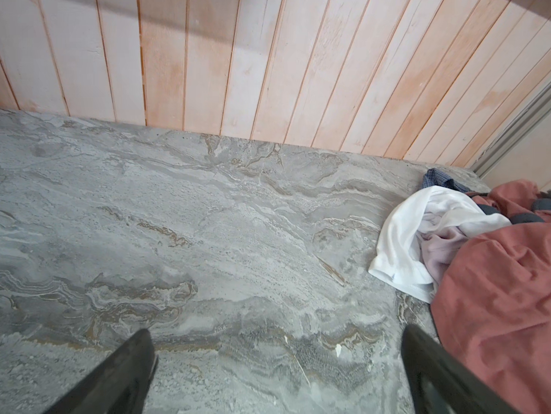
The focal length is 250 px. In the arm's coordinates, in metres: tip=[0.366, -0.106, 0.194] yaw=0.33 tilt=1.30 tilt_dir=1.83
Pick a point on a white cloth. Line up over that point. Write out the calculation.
White cloth: at (436, 207)
Going straight down, the gripper lands: below the picture
Offset right in the picture ≈ 0.308 m
Offset up in the picture ≈ 0.256 m
Picture right, in the arm's axes = (cos(yaw), sin(yaw)) = (cos(0.33), sin(0.33)) = (0.946, 0.324)
Picture up, in the arm's axes = (-sin(yaw), cos(yaw)) = (-0.324, 0.946)
Move = offset right × picture right + offset up × picture up = 0.308 × (0.946, 0.324) + 0.256 × (-0.324, 0.946) = (0.208, 0.342) m
Goal = tip + move = (0.366, -0.106) + (0.208, 0.342) = (0.574, 0.236) m
Distance to move = √(0.208² + 0.342²) = 0.400 m
Lined up to begin with (within 0.02 m)? 0.400 ≥ 0.02, so no
